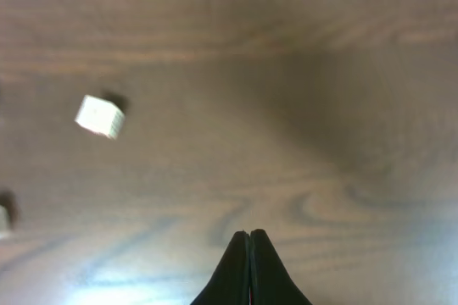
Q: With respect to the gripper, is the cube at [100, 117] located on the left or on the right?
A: Left
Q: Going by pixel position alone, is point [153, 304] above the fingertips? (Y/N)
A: N
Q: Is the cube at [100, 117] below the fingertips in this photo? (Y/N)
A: N
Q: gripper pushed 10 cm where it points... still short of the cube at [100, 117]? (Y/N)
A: Y
